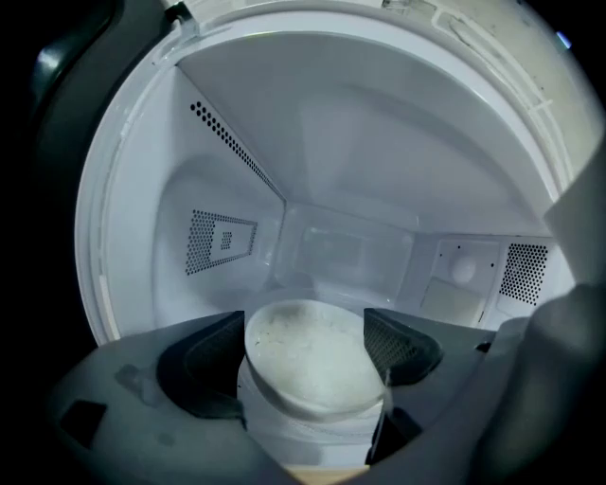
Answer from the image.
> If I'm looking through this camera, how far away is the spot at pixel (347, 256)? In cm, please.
About 27.4 cm.
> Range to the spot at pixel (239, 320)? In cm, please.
7.1 cm.
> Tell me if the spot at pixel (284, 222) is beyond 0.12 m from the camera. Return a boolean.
true
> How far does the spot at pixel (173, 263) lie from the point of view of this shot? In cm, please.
Depth: 8.7 cm.
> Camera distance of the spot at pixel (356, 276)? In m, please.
About 0.275 m.
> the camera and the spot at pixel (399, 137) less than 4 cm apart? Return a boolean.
false
